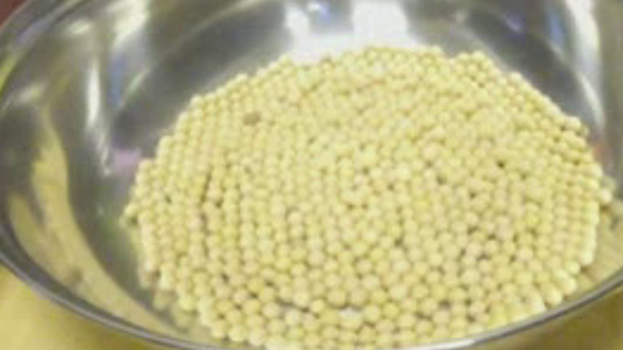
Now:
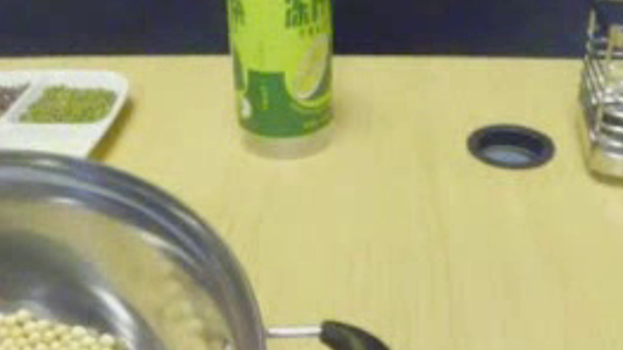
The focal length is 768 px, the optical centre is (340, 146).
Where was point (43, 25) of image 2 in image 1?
out of view
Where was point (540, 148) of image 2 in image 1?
out of view
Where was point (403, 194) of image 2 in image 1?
out of view
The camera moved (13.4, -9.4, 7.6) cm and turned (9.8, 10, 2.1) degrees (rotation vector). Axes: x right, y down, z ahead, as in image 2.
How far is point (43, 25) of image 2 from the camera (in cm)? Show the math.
In image 1: out of view, so can't triangulate
Depth ≈ 72.0 cm
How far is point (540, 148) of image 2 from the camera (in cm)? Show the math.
In image 1: out of view, so can't triangulate
Depth ≈ 47.5 cm
